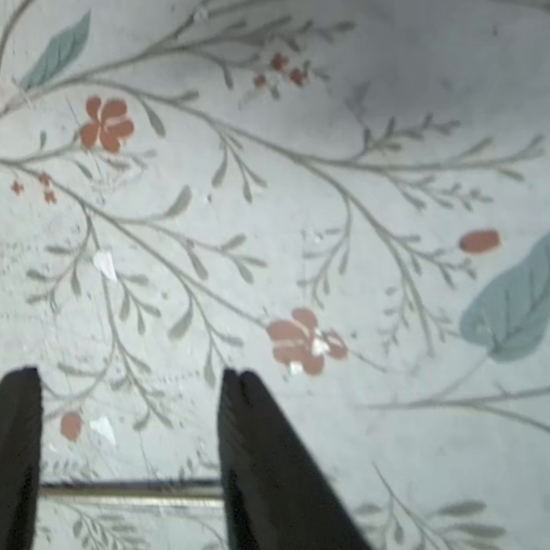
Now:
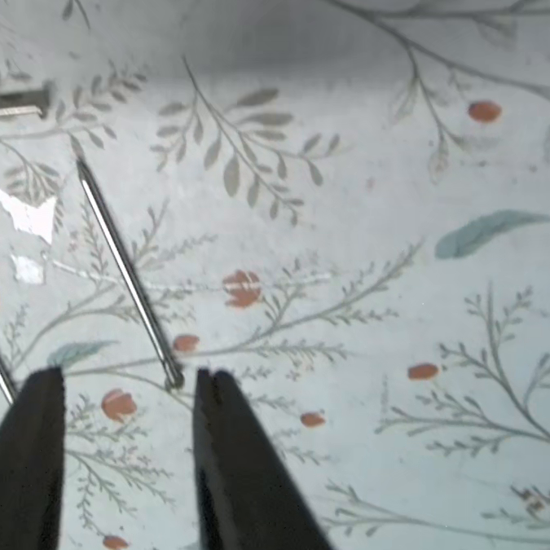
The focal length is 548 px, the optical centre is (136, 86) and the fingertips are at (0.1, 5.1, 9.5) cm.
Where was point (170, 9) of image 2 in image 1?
[355, 419]
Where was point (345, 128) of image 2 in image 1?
out of view
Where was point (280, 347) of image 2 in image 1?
out of view
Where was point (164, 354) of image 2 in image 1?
out of view
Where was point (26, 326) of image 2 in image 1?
out of view
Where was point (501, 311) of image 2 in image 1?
out of view
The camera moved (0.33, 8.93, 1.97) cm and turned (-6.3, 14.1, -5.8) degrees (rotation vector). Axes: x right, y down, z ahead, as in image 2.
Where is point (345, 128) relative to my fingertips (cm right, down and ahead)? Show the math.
Match in image 1: out of view, so can't triangulate
Depth by eye ≈ 15.0 cm
Right of the camera = (x - centre x) × depth / focal length = (345 - 136) × 15.0 / 548 = 5.7 cm
Down from the camera = (y - centre y) × depth / focal length = (128 - 86) × 15.0 / 548 = 1.1 cm
From the fingertips = (right, down, depth) - fingertips = (5.7, 1.1, 15.0) - (0.1, 5.1, 9.5) = (5.6, -4.0, 5.5) cm
Would closing now pinch that exact spot? no
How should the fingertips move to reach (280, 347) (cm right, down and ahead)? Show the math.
Match in image 1: out of view, so can't triangulate
Depth by eye ≈ 17.0 cm
Right of the camera ≈ 4.5 cm
Down from the camera ≈ 7.6 cm
From the fingertips = (right, down, depth) - fingertips = (4.5, 7.6, 17.0) - (0.1, 5.1, 9.5) = (4.4, 2.5, 7.5) cm
Would closing now pinch that exact spot? no
